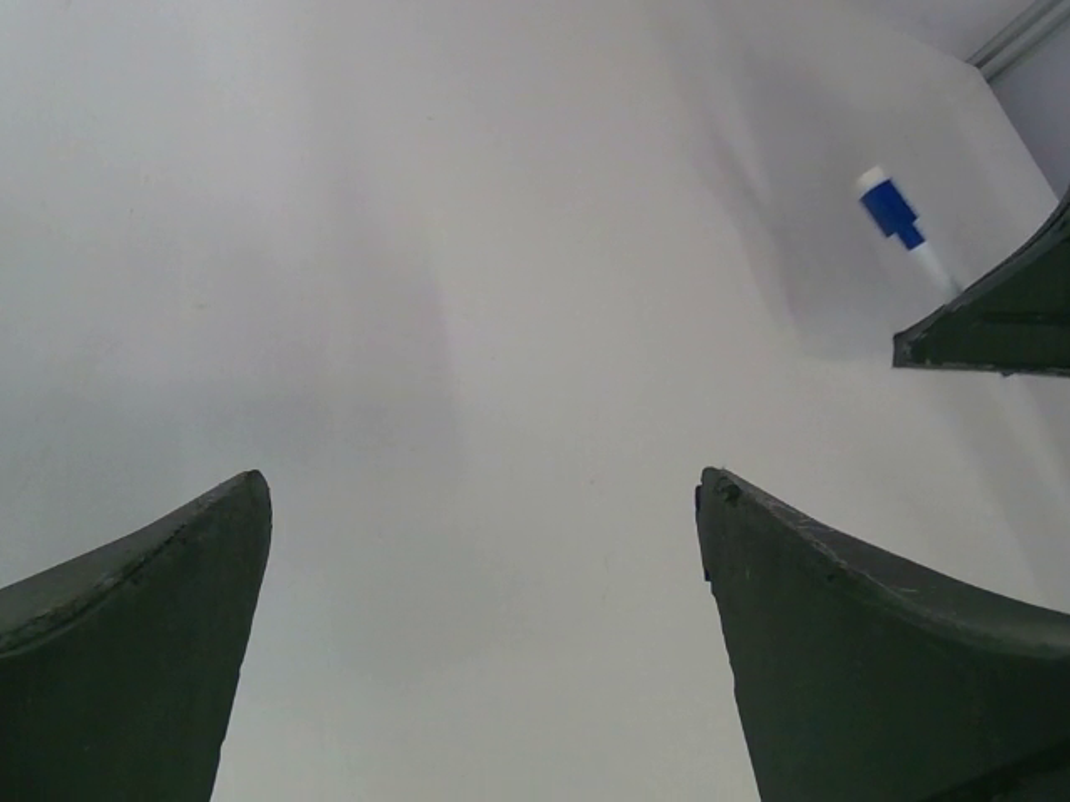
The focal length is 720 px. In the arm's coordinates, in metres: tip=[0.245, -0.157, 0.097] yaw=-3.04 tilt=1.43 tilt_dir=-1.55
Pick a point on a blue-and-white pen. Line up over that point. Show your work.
Blue-and-white pen: pixel (893, 216)
Spot straight below the gripper: (353, 599)
Error right in the picture ≈ 0.215 m
Error up in the picture ≈ 0.180 m
Picture right, in the arm's axes = (cos(yaw), sin(yaw)) = (cos(-3.04), sin(-3.04)) = (-0.995, -0.101)
Picture up, in the arm's axes = (-sin(yaw), cos(yaw)) = (0.101, -0.995)
Move = error right · picture right + error up · picture up = 0.215 · (-0.995, -0.101) + 0.180 · (0.101, -0.995) = (-0.196, -0.201) m
Goal = tip + move = (0.245, -0.157) + (-0.196, -0.201) = (0.049, -0.358) m
Length of the move = √((-0.196)² + (-0.201)²) = 0.281 m
Already lined up (within 0.02 m)? 0.281 ≥ 0.02, so no
